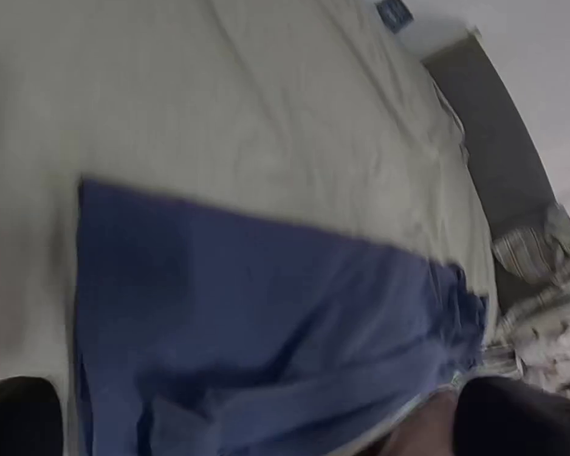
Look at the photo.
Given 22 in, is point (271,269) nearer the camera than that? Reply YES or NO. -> YES
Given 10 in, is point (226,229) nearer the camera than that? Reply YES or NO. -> YES
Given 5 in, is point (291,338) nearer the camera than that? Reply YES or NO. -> NO
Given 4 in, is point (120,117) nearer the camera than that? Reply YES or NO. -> NO
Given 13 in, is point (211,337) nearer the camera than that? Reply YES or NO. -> YES
